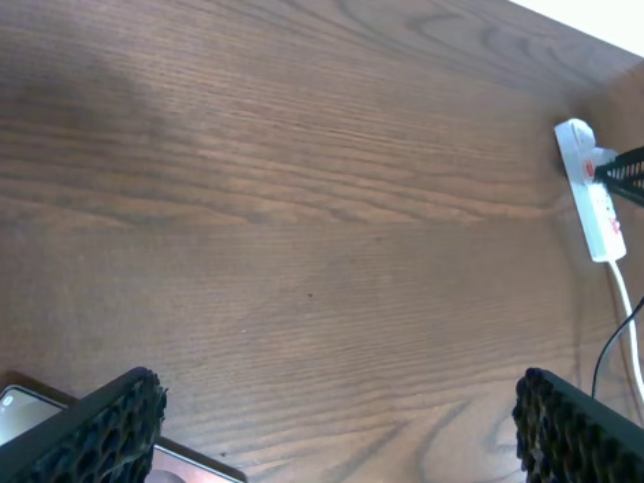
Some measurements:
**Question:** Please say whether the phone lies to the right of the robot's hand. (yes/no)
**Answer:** No.

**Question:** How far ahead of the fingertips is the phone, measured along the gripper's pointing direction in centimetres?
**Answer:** 10.5 centimeters.

